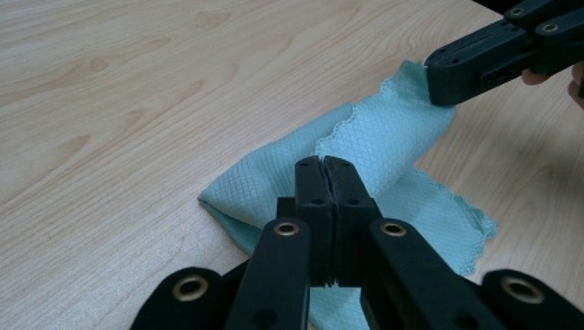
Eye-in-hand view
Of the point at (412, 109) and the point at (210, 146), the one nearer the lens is the point at (412, 109).
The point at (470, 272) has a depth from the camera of 16.6 centimetres.
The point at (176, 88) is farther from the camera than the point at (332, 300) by 7.9 centimetres.
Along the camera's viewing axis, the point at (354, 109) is 13.6 centimetres out.
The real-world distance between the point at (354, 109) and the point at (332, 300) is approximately 8.7 centimetres.
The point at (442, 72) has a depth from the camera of 13.3 centimetres.
